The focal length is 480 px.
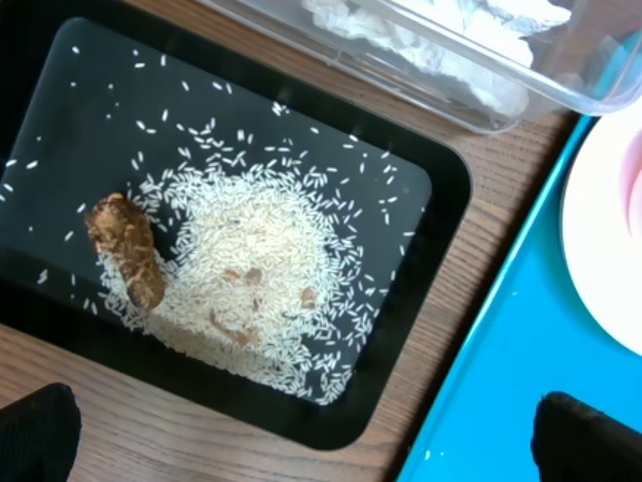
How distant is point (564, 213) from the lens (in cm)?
29.1

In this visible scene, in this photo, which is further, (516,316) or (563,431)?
(516,316)

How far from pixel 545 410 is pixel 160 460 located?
28.4cm

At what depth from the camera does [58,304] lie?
0.953 feet

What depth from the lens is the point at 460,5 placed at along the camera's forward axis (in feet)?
0.856

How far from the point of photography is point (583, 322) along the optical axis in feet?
1.025

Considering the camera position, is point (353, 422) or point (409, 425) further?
point (409, 425)

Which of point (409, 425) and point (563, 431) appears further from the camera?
point (409, 425)

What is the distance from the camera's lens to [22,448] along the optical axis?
0.249ft

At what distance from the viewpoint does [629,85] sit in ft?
0.638

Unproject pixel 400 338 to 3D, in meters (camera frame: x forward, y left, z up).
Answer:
(0.284, -0.047, -0.058)

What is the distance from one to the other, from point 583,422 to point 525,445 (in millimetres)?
275

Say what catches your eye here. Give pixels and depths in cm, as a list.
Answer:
- rice [256,272]: 29.3 cm
- scrap [128,249]: 26.4 cm

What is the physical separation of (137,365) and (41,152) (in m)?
0.141

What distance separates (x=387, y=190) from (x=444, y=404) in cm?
14.4

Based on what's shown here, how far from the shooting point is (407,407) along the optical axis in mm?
314

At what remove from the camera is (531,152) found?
303 mm

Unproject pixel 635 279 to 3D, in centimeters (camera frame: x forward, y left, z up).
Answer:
(30.4, -19.8, -2.5)
